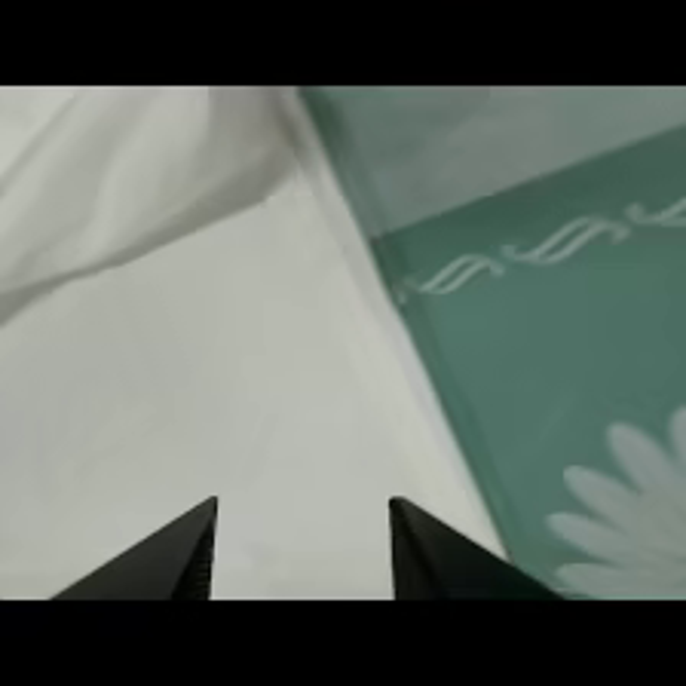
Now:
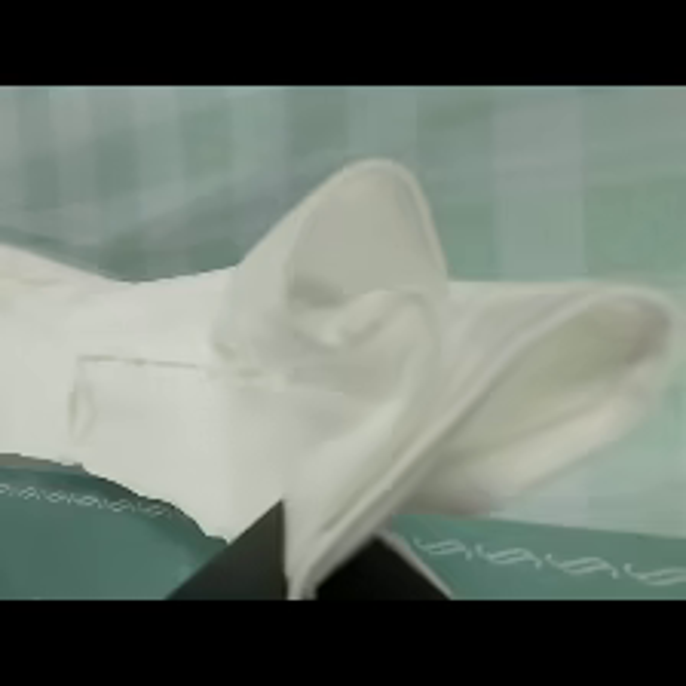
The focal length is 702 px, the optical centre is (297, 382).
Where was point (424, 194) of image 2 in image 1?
out of view
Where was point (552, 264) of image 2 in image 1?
out of view
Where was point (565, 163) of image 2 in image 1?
out of view
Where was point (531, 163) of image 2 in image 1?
out of view
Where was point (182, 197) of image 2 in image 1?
out of view
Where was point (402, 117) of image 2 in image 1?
out of view
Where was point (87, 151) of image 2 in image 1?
out of view
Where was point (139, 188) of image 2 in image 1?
out of view
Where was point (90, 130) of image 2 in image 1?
out of view
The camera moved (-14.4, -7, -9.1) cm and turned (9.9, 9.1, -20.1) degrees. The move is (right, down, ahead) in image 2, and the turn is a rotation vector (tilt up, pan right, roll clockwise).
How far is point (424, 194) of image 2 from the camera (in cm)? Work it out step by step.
In image 1: out of view, so can't triangulate
Depth ≈ 35.1 cm
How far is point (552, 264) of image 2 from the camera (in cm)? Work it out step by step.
In image 1: out of view, so can't triangulate
Depth ≈ 32.2 cm
